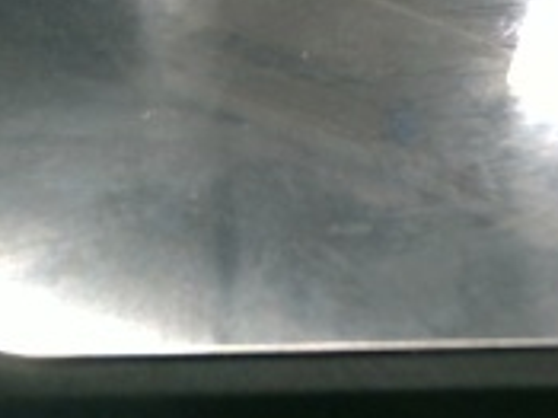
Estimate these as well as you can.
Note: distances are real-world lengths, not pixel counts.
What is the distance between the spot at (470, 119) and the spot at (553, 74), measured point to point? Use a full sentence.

In the real scene, the spot at (470, 119) and the spot at (553, 74) are separated by 0.5 inches, point to point.

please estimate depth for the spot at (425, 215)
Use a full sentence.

The z-distance from the camera to the spot at (425, 215) is 2.7 inches.

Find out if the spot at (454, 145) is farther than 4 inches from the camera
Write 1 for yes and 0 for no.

0

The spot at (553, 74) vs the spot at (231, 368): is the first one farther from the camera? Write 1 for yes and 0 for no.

1

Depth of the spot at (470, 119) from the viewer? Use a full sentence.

The spot at (470, 119) appears at a camera distance of 3.0 inches.

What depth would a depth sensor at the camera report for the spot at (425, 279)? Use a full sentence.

The range from the camera to the spot at (425, 279) is 2.5 inches.

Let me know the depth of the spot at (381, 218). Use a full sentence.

Seen from the camera, the spot at (381, 218) lies at a depth of 2.7 inches.

